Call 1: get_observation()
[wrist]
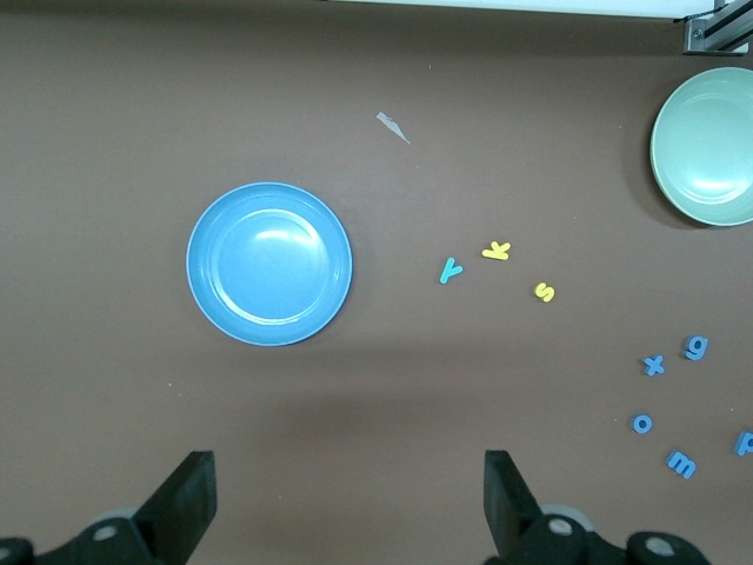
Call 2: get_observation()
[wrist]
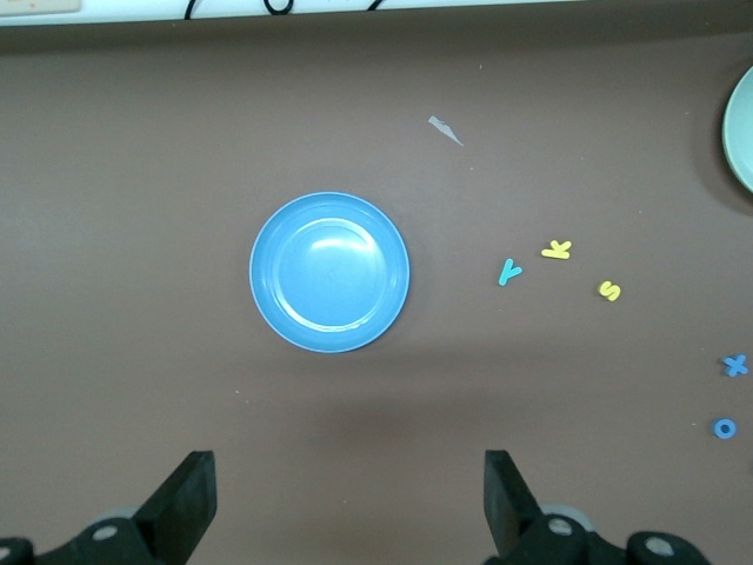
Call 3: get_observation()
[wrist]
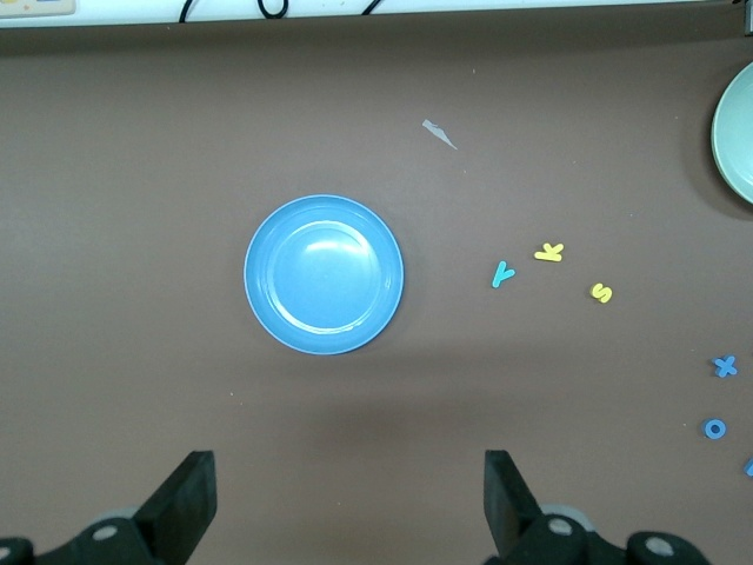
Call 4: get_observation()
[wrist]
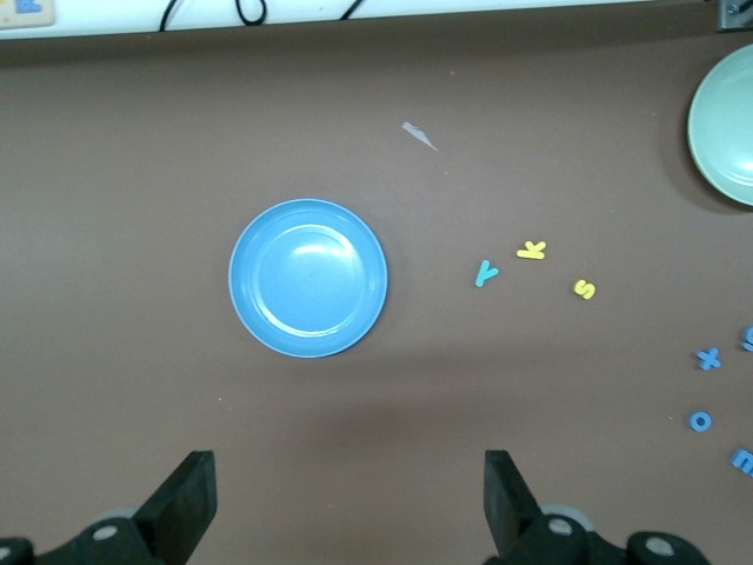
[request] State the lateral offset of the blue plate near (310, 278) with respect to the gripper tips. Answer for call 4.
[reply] left: 8.0cm
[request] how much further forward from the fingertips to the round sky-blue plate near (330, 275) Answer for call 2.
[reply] 41.9cm
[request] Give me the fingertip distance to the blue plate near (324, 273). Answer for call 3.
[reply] 42.8cm
